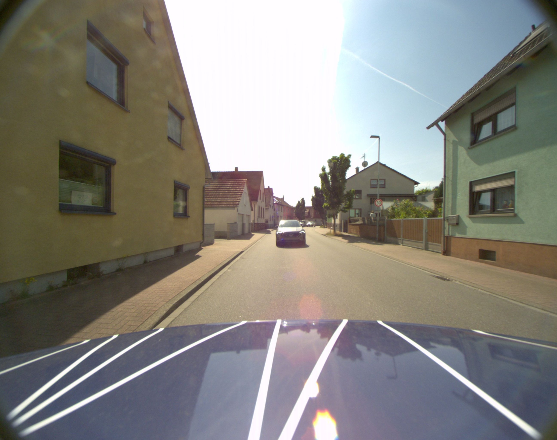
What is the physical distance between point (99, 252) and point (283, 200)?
64.6 metres

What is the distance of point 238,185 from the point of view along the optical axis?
1995 centimetres

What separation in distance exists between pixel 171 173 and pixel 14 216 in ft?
14.5

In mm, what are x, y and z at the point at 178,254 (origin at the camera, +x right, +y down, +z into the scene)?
(-4129, 1331, 7992)

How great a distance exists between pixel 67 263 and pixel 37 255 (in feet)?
1.73

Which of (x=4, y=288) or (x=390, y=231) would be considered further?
(x=390, y=231)

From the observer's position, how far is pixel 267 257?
8.82 metres

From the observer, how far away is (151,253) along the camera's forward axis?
630 centimetres

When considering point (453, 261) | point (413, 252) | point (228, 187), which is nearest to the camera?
point (453, 261)

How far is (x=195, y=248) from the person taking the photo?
366 inches

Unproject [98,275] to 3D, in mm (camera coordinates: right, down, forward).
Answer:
(-4292, 1252, 4635)

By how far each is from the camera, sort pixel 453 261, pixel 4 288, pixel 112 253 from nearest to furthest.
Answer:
pixel 4 288 < pixel 112 253 < pixel 453 261

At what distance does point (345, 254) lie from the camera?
10.1 metres

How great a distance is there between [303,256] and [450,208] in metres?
6.66

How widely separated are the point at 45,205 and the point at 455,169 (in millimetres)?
12791

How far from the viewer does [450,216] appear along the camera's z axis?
844cm

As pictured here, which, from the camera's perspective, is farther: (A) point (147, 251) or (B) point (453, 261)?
(B) point (453, 261)

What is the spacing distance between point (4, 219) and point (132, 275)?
2.87m

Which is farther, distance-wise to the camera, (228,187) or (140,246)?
(228,187)

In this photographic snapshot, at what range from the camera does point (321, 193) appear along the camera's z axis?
54.0 meters

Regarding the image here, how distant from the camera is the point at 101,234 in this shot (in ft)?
15.2

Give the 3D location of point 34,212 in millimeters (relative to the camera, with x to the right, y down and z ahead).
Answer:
(-4449, -180, 3558)

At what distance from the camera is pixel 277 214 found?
50.4 metres
